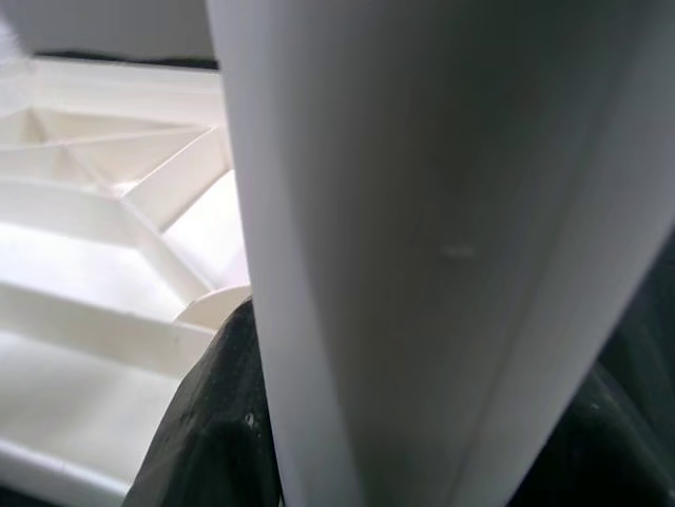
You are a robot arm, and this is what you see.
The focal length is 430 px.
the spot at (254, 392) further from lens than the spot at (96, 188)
No

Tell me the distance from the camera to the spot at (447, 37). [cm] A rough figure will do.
4 centimeters

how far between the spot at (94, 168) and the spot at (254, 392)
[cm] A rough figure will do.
28 centimeters

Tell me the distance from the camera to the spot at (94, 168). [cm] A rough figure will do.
29 centimeters

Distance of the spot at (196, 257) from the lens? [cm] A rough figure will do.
22 centimeters

